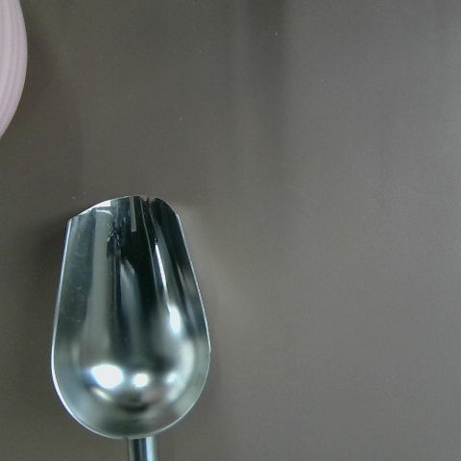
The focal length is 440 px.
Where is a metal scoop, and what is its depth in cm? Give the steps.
Location: (130, 327)
Edges: (123, 437), (146, 198)
Span in pixels = sqrt((146 - 123)**2 + (437 - 198)**2) = 240 px
Real span ~ 14.8 cm
Distance from the camera = focal length * real span / span in pixels = 440 * 14.8 / 240 = 27.1 cm
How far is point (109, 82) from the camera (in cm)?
28.7
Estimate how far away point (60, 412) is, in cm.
31.3
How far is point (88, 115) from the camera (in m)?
0.29
